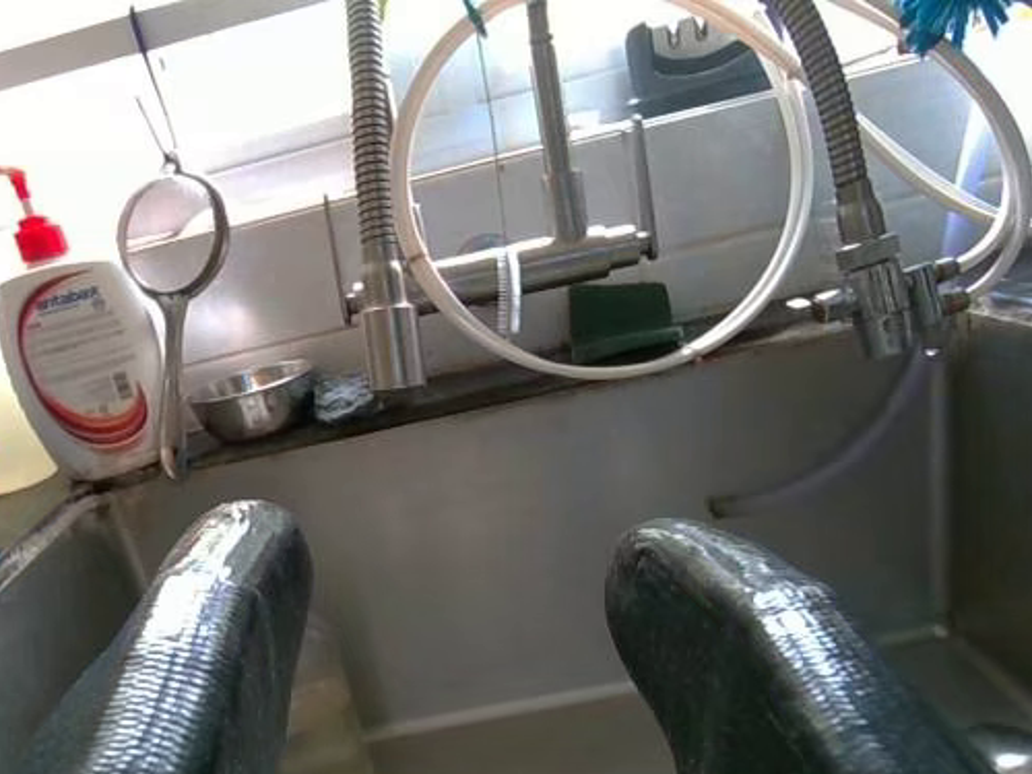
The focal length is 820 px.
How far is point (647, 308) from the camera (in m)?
0.523
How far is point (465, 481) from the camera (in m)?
0.520
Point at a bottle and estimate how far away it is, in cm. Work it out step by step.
Pixel: (79, 335)
Edges: (23, 174), (122, 472)
Size in the image = sqrt((122 - 23)^2 + (472 - 174)^2) = 314 px
True size ≈ 18.7 cm
Depth = focal length * true size / size in the image = 820 * 18.7 / 314 = 48.8 cm
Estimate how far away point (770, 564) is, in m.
0.077
